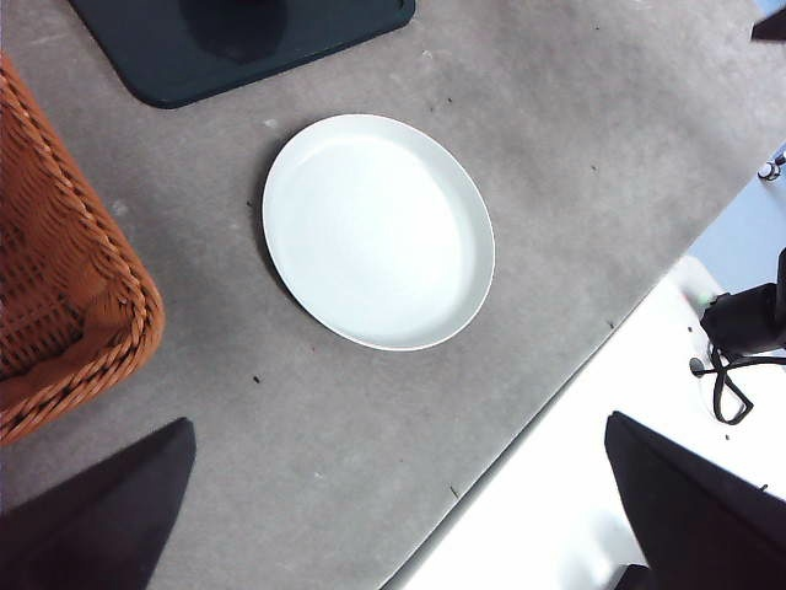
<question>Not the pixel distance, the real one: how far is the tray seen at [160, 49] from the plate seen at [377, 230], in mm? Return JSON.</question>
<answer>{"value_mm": 193}</answer>
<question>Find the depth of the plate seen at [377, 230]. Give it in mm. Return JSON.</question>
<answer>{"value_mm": 423}</answer>
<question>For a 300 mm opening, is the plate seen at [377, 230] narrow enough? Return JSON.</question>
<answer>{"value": true}</answer>
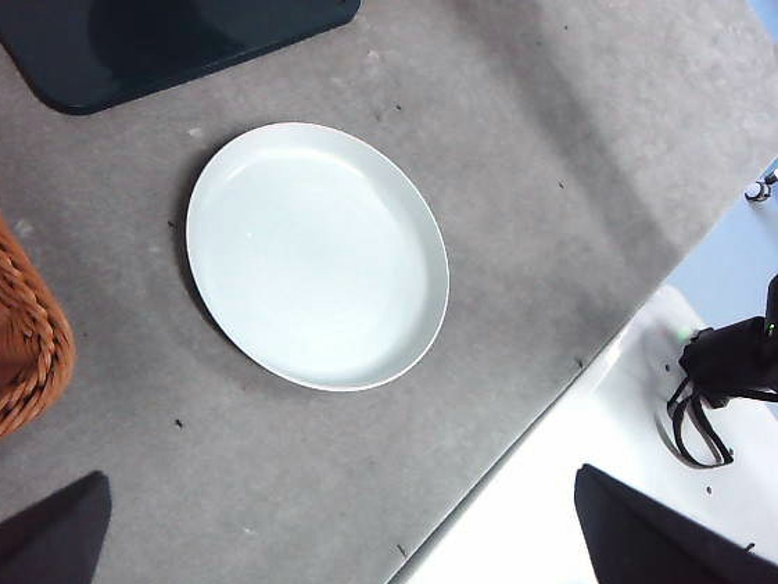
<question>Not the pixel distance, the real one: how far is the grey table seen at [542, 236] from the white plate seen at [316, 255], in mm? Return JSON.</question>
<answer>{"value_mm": 215}</answer>
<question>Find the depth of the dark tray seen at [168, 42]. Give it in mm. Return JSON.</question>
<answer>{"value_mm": 414}</answer>
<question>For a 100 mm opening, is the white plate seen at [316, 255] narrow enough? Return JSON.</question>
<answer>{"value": false}</answer>
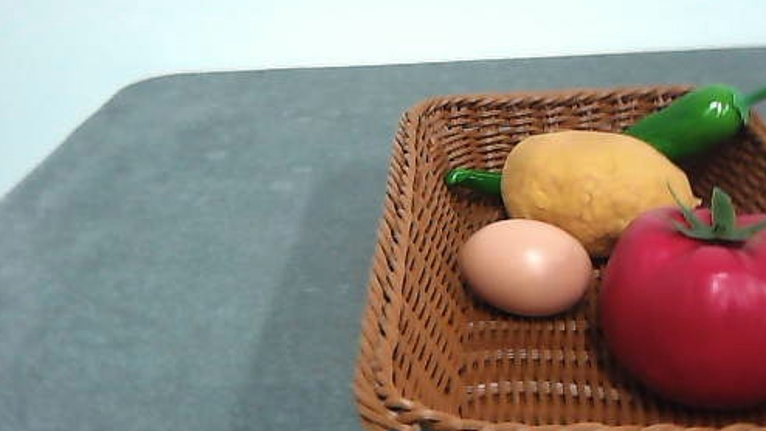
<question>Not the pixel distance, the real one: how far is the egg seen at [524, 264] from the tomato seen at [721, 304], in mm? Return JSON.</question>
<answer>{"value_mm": 91}</answer>
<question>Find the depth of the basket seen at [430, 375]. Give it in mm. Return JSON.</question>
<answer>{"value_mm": 268}</answer>
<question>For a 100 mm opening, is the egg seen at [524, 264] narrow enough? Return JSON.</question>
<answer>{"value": true}</answer>
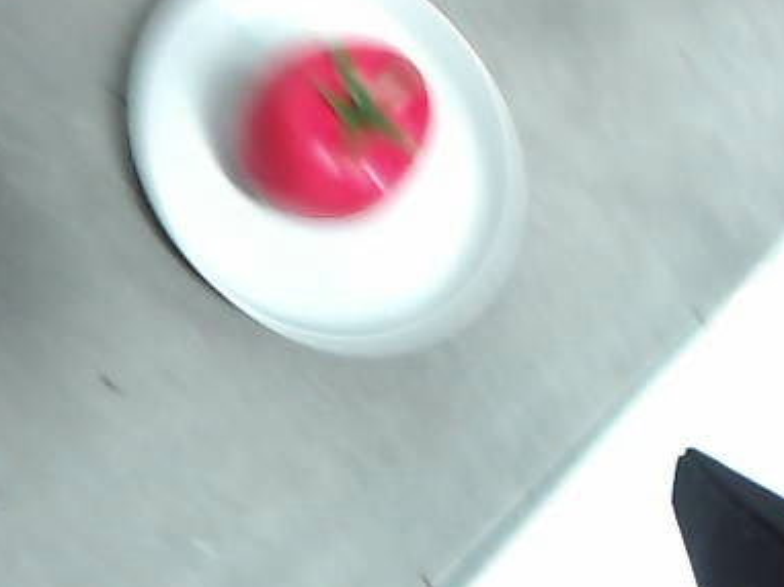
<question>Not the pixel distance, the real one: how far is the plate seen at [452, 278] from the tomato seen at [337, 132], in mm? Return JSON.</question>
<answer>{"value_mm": 105}</answer>
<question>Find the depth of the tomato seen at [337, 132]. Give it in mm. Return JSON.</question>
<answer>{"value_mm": 359}</answer>
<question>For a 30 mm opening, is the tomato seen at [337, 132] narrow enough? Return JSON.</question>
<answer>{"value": false}</answer>
